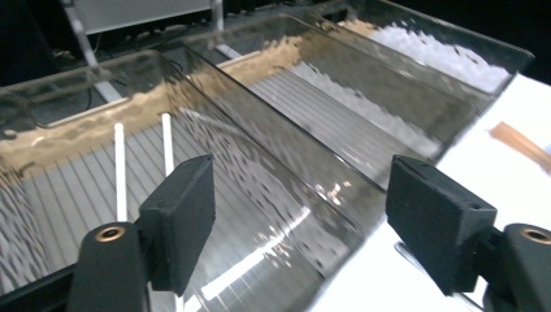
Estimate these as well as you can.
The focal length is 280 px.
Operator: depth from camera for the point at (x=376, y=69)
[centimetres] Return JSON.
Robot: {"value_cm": 31.2}
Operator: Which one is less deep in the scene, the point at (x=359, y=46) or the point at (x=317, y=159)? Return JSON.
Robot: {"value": "point at (x=317, y=159)"}
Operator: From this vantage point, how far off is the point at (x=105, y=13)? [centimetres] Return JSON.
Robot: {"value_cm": 132.9}
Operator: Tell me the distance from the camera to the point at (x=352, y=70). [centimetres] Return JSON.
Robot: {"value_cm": 33.5}
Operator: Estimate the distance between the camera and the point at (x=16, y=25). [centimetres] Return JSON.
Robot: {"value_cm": 100.8}
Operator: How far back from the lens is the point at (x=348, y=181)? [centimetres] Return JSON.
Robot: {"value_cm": 19.7}
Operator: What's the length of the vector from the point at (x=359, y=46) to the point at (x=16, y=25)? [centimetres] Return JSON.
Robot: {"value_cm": 127.3}
